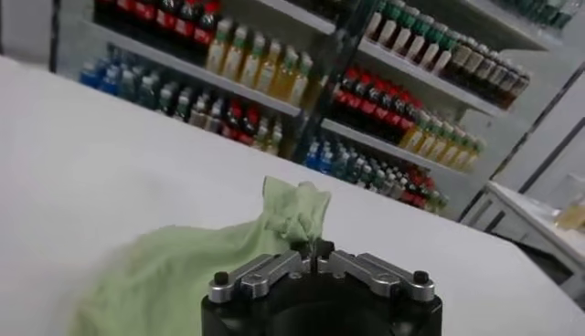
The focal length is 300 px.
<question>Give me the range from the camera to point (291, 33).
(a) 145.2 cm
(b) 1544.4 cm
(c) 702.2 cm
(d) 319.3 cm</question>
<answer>a</answer>
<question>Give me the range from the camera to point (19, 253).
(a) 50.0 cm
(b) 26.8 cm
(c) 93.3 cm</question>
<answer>b</answer>
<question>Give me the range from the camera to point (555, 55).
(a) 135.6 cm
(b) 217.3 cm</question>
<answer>a</answer>
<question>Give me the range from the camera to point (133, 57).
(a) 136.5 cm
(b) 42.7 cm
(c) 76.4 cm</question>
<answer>a</answer>
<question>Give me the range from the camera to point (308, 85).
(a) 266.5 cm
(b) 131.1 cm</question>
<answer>b</answer>
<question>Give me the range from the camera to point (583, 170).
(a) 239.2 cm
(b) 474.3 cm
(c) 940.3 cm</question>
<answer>a</answer>
